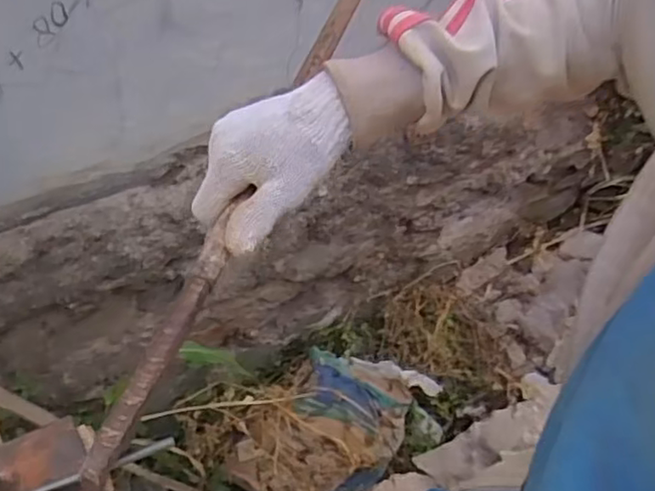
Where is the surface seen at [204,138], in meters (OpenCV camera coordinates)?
(-0.291, -0.247, 1.443)

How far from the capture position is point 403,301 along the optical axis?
7.012 feet

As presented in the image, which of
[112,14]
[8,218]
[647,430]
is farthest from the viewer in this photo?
[8,218]

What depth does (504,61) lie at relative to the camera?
1.531 feet

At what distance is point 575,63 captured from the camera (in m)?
0.47

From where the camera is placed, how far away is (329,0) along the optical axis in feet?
4.67

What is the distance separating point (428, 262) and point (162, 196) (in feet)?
3.53

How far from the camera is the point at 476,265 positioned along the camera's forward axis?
7.970ft

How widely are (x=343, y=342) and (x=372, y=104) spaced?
1730mm

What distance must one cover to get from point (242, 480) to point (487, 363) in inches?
35.04

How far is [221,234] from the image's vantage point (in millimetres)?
440

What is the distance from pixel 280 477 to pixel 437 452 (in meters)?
0.48

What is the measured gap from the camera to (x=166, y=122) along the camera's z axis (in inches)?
53.26

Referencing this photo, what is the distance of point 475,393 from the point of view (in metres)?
2.05

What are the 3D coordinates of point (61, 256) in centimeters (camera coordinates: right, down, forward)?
(-58.2, 2.4, 130.3)

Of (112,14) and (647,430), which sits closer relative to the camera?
(647,430)

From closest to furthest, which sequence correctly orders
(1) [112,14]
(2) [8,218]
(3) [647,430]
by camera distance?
(3) [647,430] → (1) [112,14] → (2) [8,218]

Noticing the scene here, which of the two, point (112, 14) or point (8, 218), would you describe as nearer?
point (112, 14)

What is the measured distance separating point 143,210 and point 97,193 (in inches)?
4.58

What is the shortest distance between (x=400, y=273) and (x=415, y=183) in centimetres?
37.6

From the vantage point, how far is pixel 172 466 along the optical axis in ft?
5.44

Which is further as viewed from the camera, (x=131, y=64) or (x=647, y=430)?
(x=131, y=64)

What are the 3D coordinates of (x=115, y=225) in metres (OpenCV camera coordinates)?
(-0.481, -0.046, 1.372)
